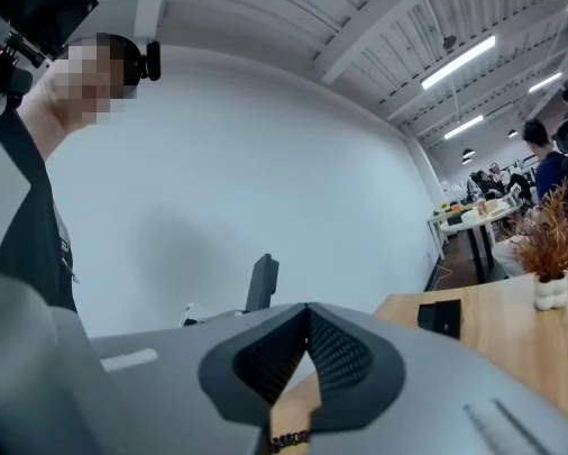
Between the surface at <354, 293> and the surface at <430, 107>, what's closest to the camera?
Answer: The surface at <354, 293>.
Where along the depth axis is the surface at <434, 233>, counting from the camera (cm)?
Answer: Around 210cm.
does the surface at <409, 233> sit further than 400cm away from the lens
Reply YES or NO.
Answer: NO.
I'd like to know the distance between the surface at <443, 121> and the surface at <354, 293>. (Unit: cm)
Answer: Around 551cm.
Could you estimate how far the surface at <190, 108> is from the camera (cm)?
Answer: Around 82cm.
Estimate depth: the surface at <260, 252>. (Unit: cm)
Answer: Around 83cm.
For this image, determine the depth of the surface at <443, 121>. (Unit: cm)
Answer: Around 295cm.
